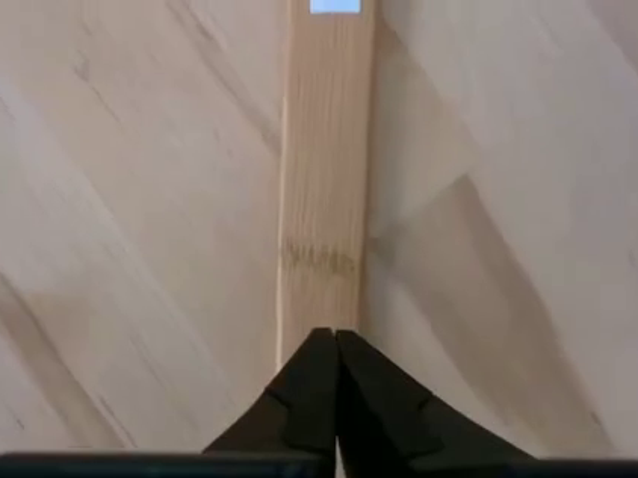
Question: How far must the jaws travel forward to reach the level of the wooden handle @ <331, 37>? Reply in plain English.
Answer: The axial distance from the jaws to the wooden handle @ <331, 37> is 3.9cm.

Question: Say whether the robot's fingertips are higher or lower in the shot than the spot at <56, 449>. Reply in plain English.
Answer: The robot's fingertips are higher in the shot.

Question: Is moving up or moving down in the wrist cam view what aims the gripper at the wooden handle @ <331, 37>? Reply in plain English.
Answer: In image space, the end effector points at the wooden handle @ <331, 37> after moving up.

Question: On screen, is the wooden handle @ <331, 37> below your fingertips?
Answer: No.

